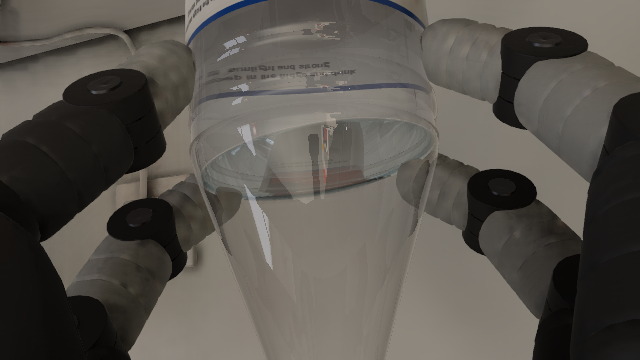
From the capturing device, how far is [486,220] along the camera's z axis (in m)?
0.12

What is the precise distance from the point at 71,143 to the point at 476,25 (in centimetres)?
8.5

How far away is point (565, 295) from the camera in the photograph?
0.10 meters

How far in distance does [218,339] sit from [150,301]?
1.115 ft

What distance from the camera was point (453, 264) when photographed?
38.8 centimetres

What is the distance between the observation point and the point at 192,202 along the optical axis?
133mm

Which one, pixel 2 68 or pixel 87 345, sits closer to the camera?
pixel 87 345

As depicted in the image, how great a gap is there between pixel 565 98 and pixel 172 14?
0.47 m

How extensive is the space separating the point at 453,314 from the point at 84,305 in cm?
32.1

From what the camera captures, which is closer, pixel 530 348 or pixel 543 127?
pixel 543 127

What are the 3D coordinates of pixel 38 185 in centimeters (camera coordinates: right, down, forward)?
(-4.5, 0.1, 8.2)

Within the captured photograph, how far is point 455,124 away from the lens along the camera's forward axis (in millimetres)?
409

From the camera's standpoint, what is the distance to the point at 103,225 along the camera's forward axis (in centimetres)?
49.6

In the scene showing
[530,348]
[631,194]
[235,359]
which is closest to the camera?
[631,194]

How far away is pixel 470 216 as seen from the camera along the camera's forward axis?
127 millimetres

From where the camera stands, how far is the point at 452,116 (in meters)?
0.41

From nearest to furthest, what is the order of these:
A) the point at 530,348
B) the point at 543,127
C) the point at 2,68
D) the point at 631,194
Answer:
the point at 631,194, the point at 543,127, the point at 530,348, the point at 2,68

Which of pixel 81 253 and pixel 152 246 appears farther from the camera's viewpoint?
pixel 81 253

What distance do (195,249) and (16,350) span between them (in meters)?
0.41

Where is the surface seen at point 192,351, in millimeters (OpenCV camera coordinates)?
(-109, 146, 440)

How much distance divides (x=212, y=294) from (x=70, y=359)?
1.325 ft

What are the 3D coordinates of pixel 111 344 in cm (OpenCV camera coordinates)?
(-4.1, 3.2, 10.2)

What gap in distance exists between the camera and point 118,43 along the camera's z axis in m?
0.54
